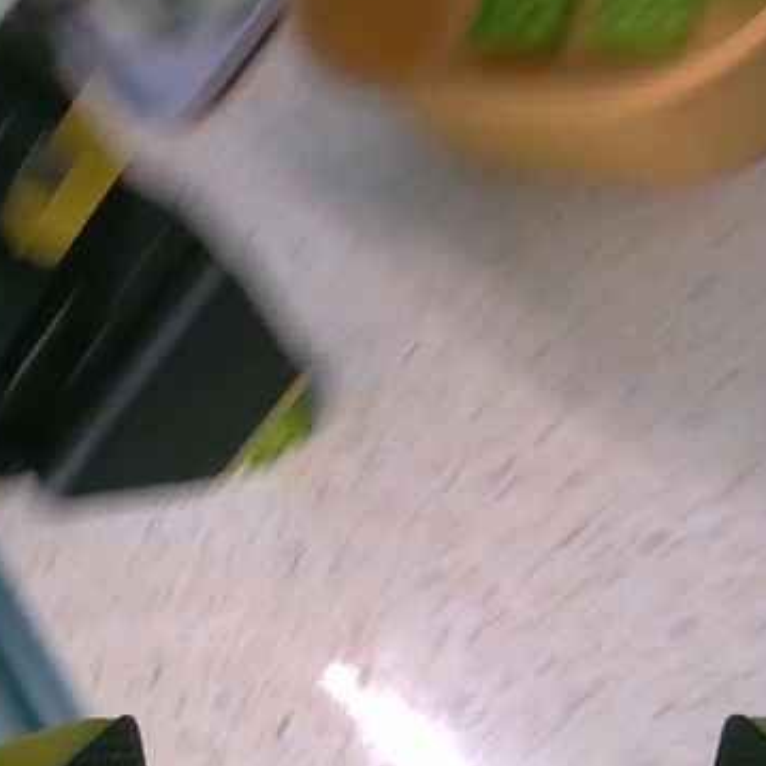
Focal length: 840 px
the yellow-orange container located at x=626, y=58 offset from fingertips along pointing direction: 22.1 cm
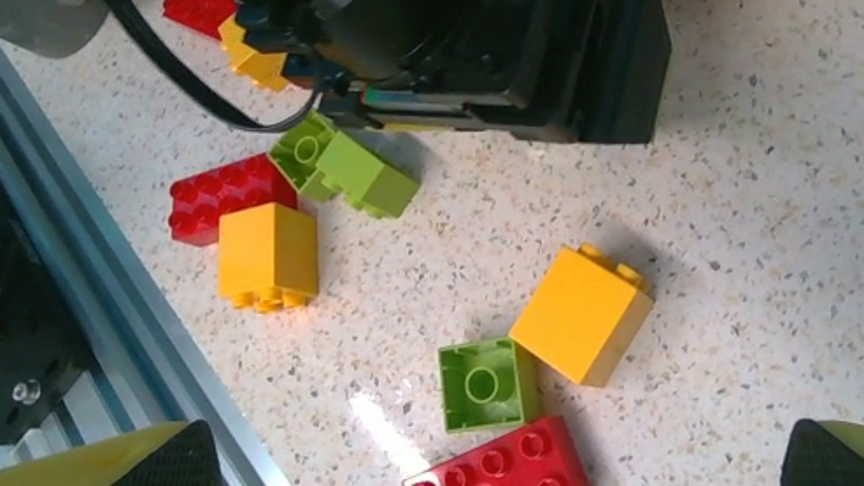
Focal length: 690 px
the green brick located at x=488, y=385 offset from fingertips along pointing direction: 13.3 cm
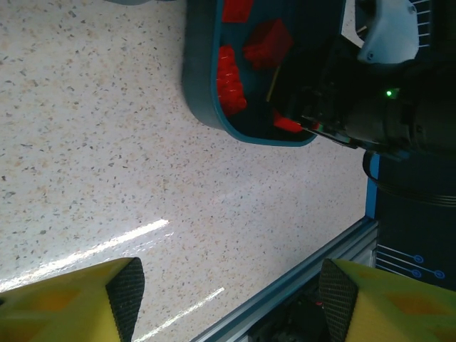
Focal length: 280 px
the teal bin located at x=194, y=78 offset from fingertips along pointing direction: 16.8 cm
